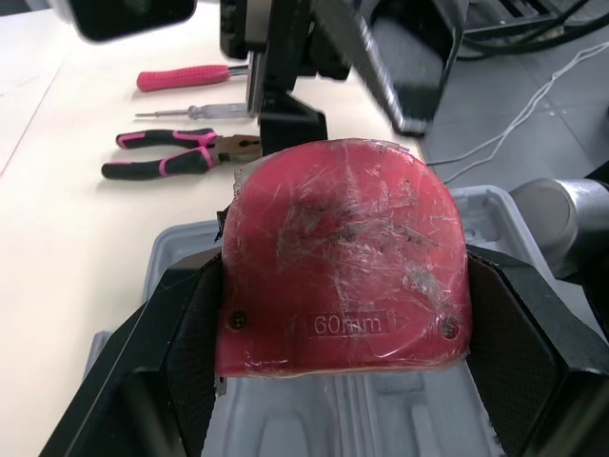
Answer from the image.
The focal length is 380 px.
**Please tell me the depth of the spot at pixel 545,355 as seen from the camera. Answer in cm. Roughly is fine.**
Depth: 6 centimeters.

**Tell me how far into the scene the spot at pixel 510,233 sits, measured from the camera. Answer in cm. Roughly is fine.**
Maybe 24 centimeters.

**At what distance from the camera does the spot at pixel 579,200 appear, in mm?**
Its depth is about 310 millimeters.

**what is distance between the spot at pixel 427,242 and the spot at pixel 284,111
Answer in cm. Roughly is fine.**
Around 10 centimeters.

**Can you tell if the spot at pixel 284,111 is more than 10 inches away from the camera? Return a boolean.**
false

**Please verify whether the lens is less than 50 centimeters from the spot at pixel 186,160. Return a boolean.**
true

